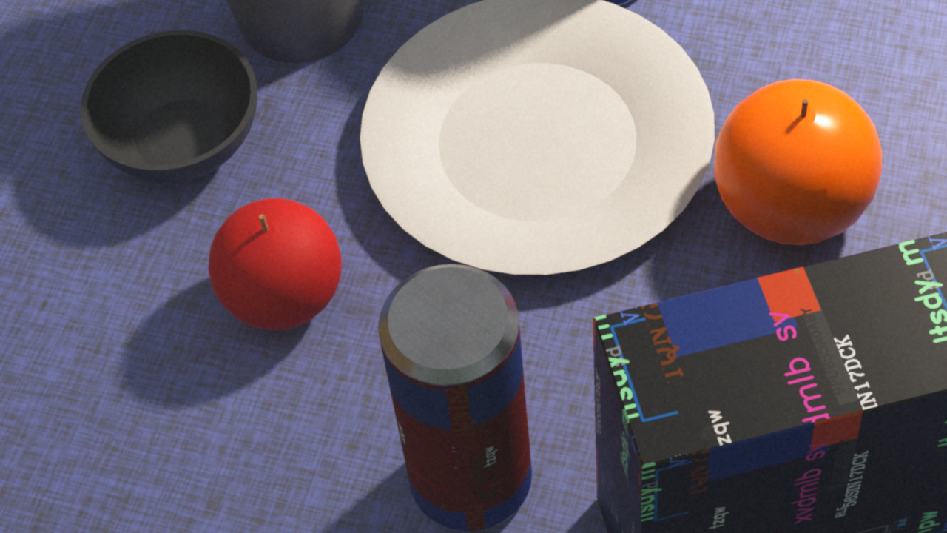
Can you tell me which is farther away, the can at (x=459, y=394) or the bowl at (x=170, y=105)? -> The bowl.
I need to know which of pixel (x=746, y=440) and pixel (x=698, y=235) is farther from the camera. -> Pixel (x=698, y=235).
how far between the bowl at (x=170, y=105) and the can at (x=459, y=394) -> 30.5 cm.
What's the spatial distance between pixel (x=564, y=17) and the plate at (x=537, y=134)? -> 6.8 cm.
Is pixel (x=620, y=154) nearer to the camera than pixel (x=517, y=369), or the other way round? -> Pixel (x=517, y=369).
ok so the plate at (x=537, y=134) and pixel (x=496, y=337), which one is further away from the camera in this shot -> The plate at (x=537, y=134).
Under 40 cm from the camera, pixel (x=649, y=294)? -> No.
